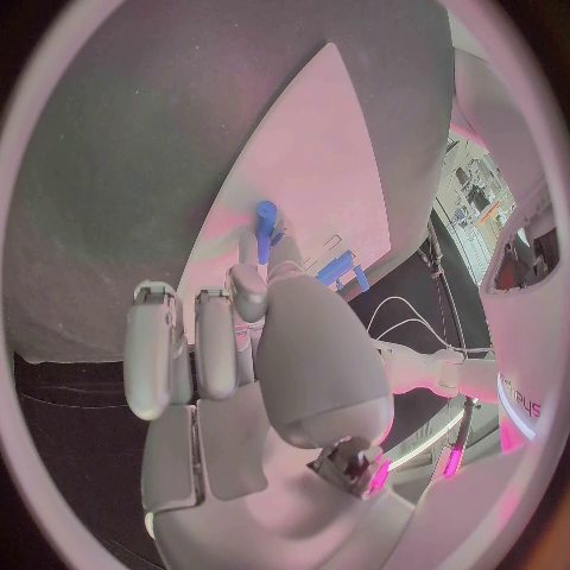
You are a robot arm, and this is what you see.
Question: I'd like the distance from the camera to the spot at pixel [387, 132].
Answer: 9.1 centimetres

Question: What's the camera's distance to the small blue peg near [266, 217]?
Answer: 10.6 centimetres

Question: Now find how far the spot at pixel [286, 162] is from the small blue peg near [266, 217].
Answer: 3.3 centimetres

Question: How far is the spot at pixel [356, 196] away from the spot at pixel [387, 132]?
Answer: 5.9 centimetres

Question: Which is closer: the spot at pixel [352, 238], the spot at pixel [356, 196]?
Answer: the spot at pixel [356, 196]

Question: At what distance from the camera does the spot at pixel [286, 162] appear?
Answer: 9.0 centimetres

